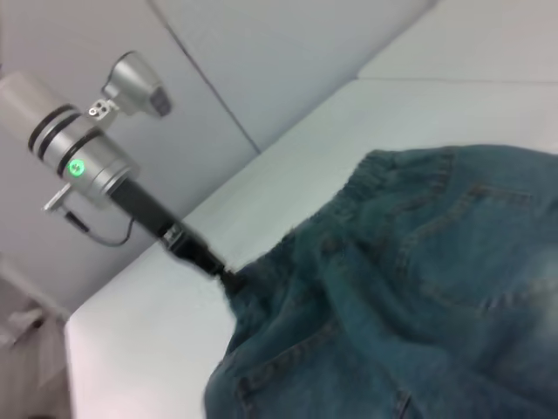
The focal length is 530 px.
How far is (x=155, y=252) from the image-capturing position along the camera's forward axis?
0.78 m

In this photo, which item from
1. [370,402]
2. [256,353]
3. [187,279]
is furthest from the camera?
[187,279]

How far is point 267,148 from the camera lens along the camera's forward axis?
0.82m

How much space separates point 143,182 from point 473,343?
557 millimetres

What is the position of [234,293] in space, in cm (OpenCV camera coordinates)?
(-4.9, 8.1, 51.4)

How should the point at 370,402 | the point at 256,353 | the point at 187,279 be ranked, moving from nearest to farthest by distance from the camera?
the point at 370,402, the point at 256,353, the point at 187,279

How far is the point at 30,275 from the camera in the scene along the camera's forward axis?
0.76 meters

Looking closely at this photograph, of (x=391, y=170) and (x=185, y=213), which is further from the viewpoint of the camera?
(x=185, y=213)

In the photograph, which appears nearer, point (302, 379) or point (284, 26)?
point (302, 379)

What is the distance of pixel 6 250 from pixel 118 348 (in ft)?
0.81

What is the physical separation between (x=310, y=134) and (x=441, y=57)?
0.663 ft

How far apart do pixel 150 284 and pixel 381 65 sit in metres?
0.47

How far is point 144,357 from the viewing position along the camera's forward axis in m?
0.57

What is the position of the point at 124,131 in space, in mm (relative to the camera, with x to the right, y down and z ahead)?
(-221, -110, 730)

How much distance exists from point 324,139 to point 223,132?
15.9cm

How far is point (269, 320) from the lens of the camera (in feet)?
1.53

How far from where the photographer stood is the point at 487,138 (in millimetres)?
497

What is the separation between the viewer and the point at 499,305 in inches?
13.26

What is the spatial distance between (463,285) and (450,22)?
1.744 feet

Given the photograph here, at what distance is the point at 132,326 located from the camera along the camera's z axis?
0.64 m

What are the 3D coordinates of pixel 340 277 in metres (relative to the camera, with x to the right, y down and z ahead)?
(0.045, 0.053, 0.423)

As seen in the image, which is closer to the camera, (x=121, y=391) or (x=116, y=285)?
(x=121, y=391)

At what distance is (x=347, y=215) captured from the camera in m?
0.48
